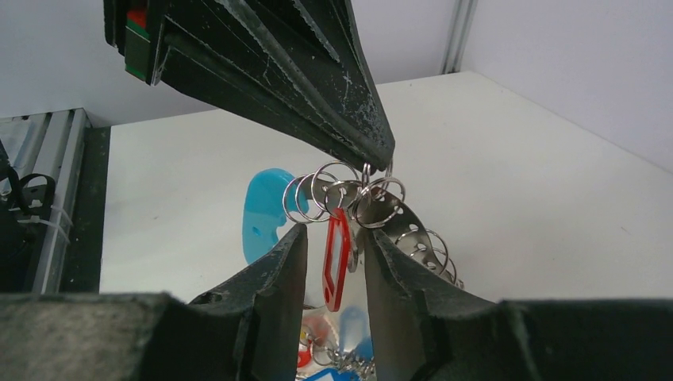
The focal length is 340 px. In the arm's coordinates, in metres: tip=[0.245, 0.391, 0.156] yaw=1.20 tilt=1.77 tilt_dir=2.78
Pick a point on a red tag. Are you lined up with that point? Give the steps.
Red tag: pixel (337, 250)
Where the gripper would land, going straight down: (335, 230)
Gap right in the picture ≈ 0.001 m
Gap up in the picture ≈ -0.011 m
Picture right, in the arm's axes = (cos(yaw), sin(yaw)) = (cos(1.20), sin(1.20)) = (0.362, 0.932)
Picture up, in the arm's axes = (-sin(yaw), cos(yaw)) = (-0.932, 0.362)
Move = gap right · picture right + gap up · picture up = 0.001 · (0.362, 0.932) + (-0.011) · (-0.932, 0.362) = (0.011, -0.003) m
Goal = tip + move = (0.245, 0.391) + (0.011, -0.003) = (0.256, 0.388) m
Distance to move = √(0.011² + (-0.003)²) = 0.011 m
Lined up (within 0.02 m)? 0.011 < 0.02, so yes
